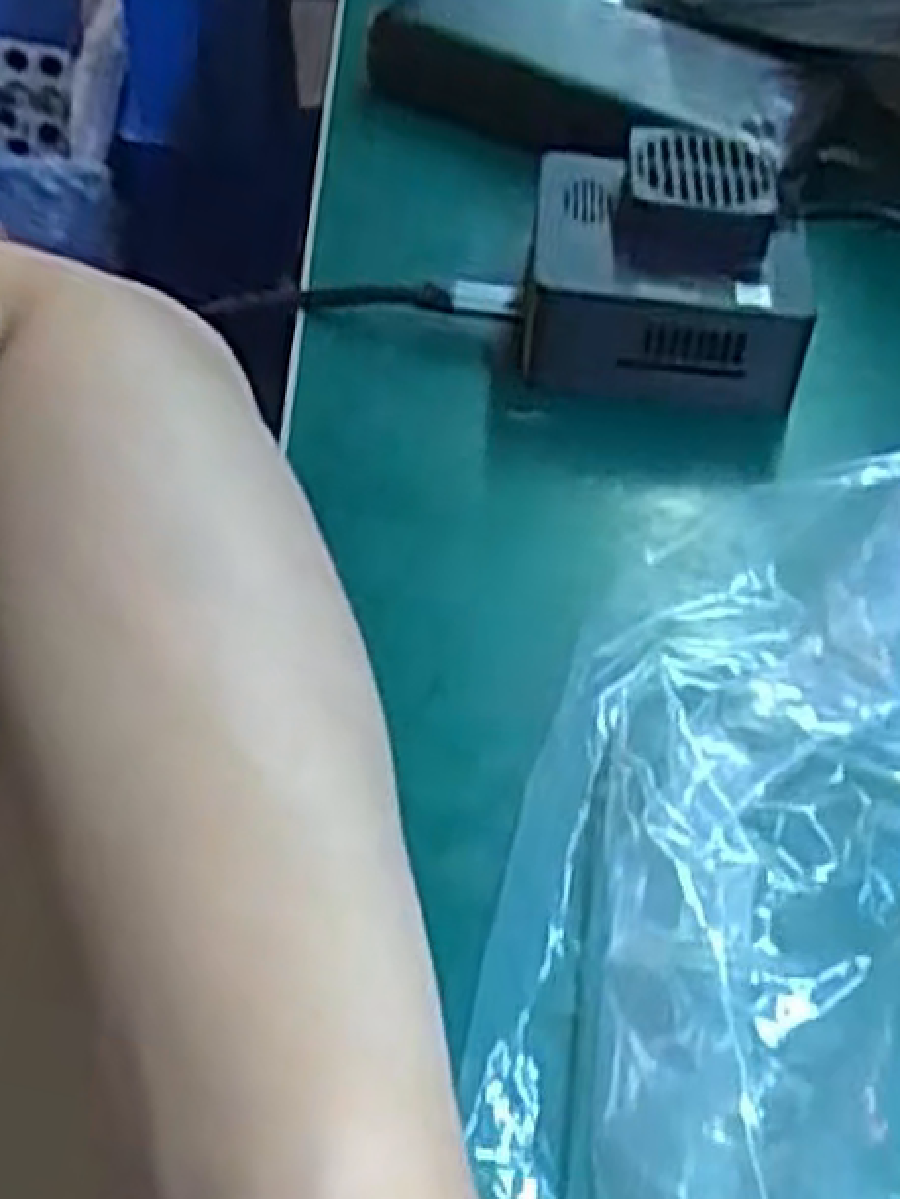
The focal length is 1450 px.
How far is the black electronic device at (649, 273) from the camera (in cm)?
41.0
